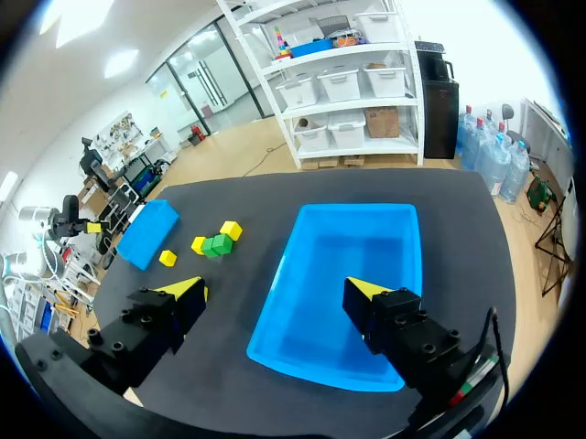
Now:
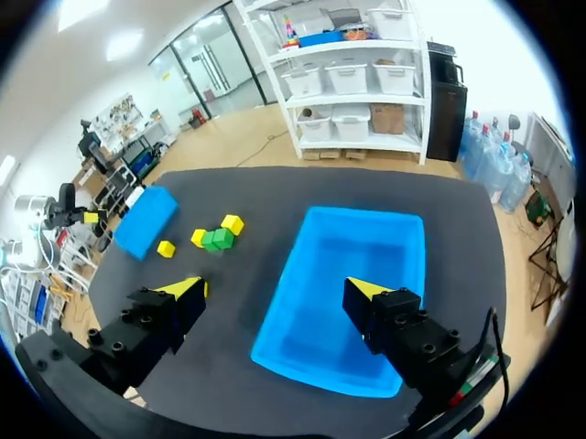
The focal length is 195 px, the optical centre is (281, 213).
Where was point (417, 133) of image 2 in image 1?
[412, 134]
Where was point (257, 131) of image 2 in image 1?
[256, 144]
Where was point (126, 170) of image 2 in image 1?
[128, 188]
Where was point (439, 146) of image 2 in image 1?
[435, 145]
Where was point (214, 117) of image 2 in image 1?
[213, 133]
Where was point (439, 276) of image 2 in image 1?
[439, 265]
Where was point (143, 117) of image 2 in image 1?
[143, 135]
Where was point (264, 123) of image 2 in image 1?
[261, 136]
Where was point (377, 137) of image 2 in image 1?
[374, 142]
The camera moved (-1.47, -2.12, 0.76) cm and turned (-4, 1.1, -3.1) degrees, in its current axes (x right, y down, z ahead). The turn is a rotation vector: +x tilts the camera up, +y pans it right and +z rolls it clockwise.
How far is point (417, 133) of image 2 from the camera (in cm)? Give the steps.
Match in image 1: (412, 134)
Lens distortion: too large to triangulate
Depth by eye: about 123.6 cm
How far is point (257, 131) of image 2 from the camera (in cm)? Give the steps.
Match in image 1: (256, 144)
Lens distortion: too large to triangulate
Depth by eye: about 244.4 cm
